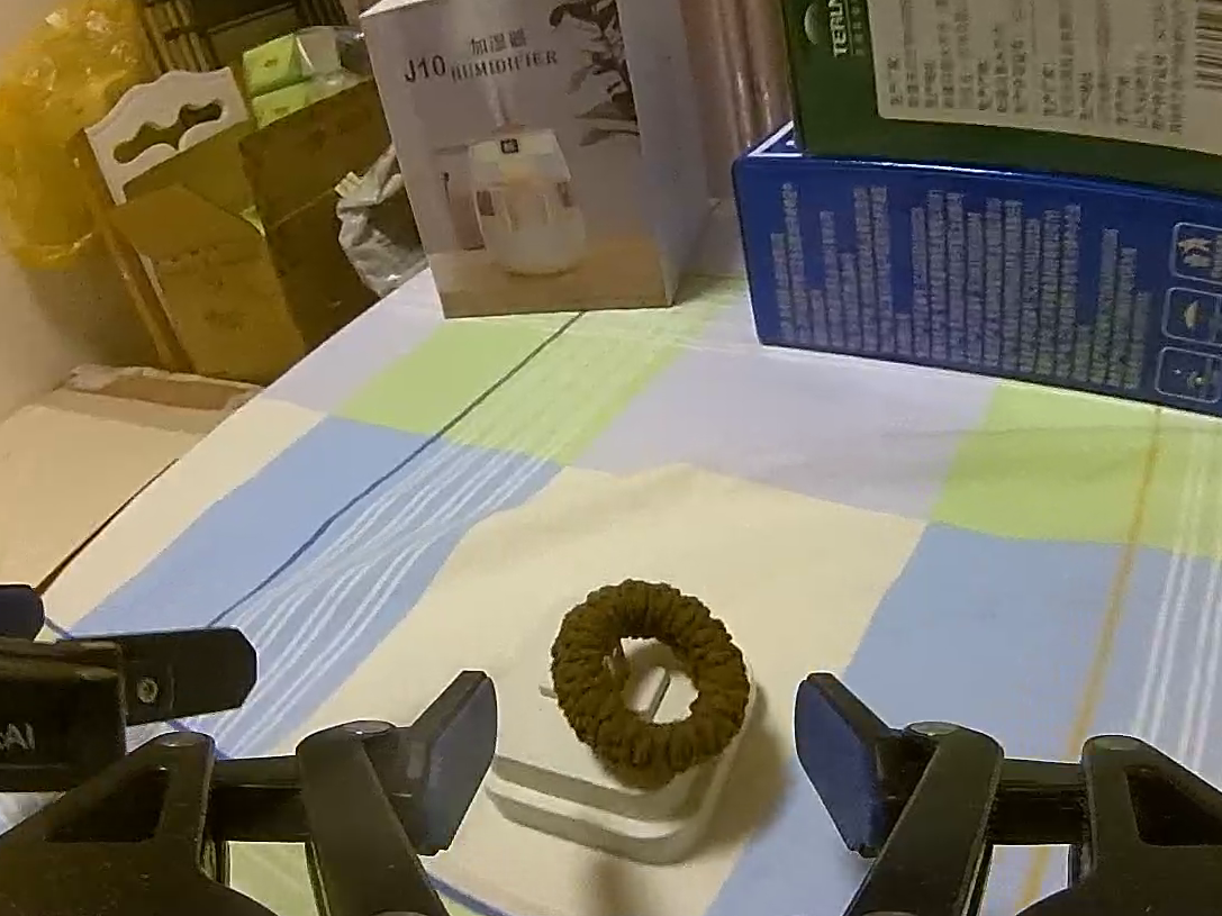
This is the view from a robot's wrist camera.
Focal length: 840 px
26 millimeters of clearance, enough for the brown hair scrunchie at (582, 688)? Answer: no
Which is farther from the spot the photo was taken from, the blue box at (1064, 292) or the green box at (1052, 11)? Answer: the blue box
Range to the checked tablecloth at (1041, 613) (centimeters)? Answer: Approximately 23.0 centimeters.
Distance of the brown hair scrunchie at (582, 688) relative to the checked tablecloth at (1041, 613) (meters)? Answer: Around 0.141 meters, point to point.
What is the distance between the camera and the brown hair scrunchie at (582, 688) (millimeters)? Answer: Approximately 183 millimeters.
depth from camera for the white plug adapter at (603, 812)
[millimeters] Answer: It's 192 millimeters away.
